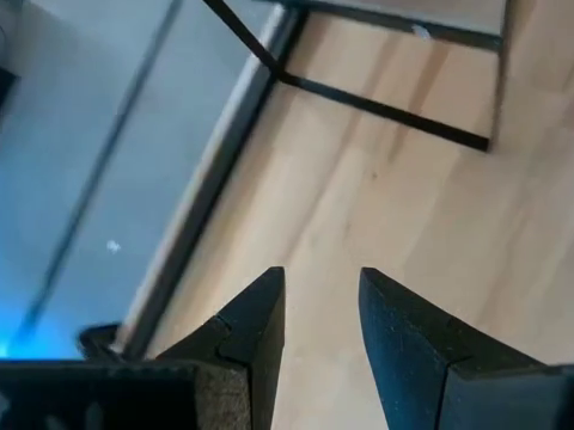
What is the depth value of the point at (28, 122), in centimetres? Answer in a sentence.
In camera coordinates, the point at (28, 122) has a depth of 212.4 cm.
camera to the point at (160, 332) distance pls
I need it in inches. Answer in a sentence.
In camera coordinates, the point at (160, 332) has a depth of 15.7 in.
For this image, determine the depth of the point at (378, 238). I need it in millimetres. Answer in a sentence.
The range from the camera to the point at (378, 238) is 316 mm.
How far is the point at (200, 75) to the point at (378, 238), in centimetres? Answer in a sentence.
Measured point to point, the point at (200, 75) and the point at (378, 238) are 149.0 cm apart.
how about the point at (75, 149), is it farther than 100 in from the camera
no
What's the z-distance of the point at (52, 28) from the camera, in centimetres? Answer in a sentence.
The point at (52, 28) has a depth from the camera of 217.2 cm.
